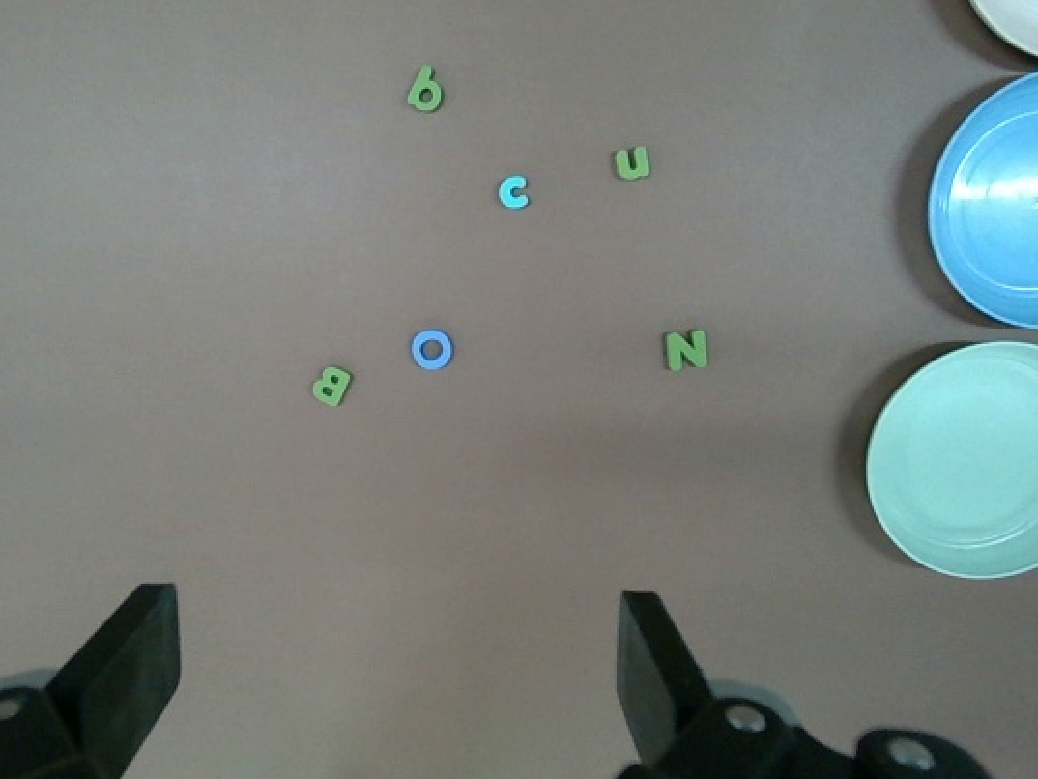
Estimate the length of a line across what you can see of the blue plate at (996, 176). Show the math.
True span ≈ 17.1 cm
Opposite edges: (994, 93), (994, 316)
Span in pixels = 316 - 93 = 223 px
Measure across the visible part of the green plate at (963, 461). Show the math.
True span ≈ 19.2 cm
Opposite edges: (962, 348), (962, 577)
Span in pixels = 577 - 348 = 229 px
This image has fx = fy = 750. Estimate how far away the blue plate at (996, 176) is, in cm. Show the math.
Distance from the camera = focal length · true span / span in pixels = 750 · 17.1 / 223 = 57.5 cm
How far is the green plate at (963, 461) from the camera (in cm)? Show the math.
Distance from the camera = focal length · true span / span in pixels = 750 · 19.2 / 229 = 62.9 cm
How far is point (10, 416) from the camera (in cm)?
64.4
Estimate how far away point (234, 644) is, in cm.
66.9
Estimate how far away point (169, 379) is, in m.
0.635
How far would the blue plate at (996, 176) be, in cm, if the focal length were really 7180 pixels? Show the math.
Distance from the camera = focal length · true span / span in pixels = 7180 · 17.1 / 223 = 550.6 cm
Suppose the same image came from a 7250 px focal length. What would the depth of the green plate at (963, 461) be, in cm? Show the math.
Distance from the camera = focal length · true span / span in pixels = 7250 · 19.2 / 229 = 607.9 cm
